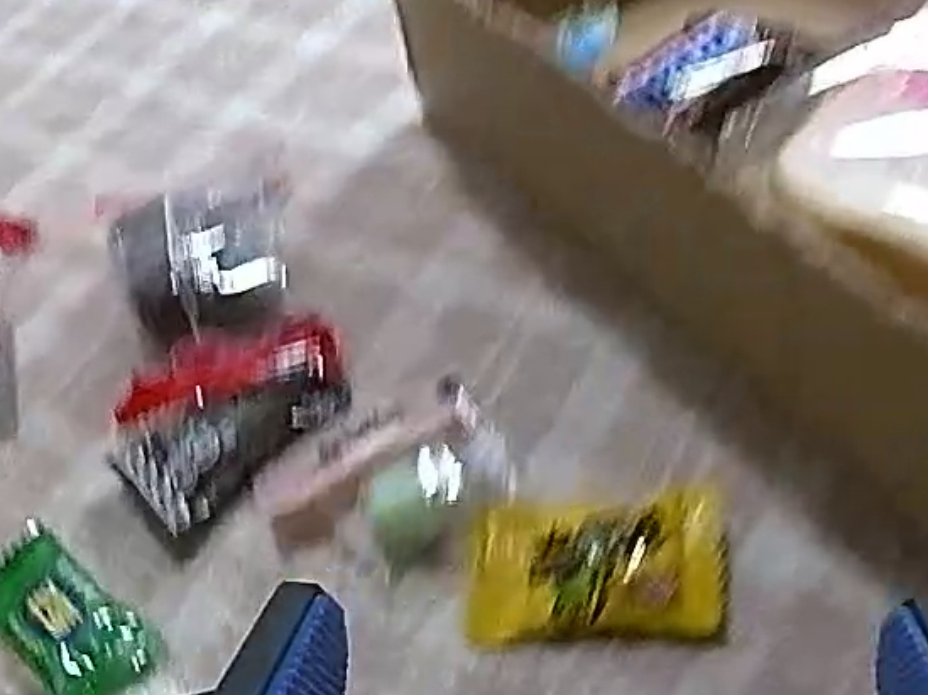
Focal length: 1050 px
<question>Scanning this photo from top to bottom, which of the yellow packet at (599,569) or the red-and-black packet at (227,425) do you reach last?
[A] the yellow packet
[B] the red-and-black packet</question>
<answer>A</answer>
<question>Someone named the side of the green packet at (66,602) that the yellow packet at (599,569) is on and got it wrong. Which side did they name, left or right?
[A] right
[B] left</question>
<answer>B</answer>
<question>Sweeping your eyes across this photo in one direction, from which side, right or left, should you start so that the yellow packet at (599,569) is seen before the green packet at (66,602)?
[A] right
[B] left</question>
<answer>A</answer>
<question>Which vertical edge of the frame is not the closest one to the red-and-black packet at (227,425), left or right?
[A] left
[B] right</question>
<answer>B</answer>
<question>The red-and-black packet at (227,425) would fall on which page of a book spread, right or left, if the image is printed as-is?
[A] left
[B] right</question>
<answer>A</answer>
